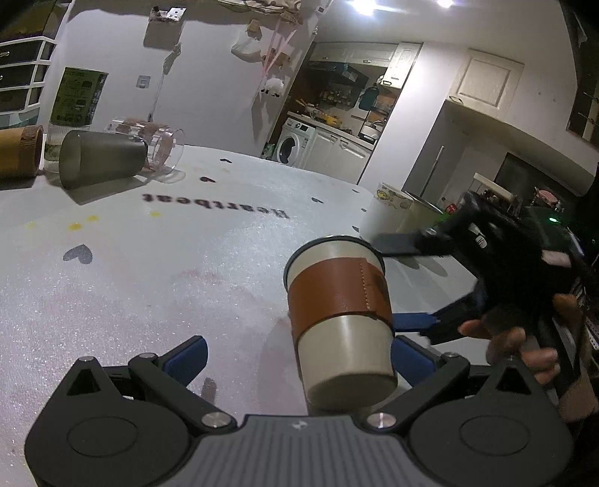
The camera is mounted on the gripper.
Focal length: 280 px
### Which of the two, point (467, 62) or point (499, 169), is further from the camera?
point (499, 169)

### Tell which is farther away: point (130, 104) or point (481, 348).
point (130, 104)

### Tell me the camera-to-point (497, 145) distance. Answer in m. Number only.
1.558

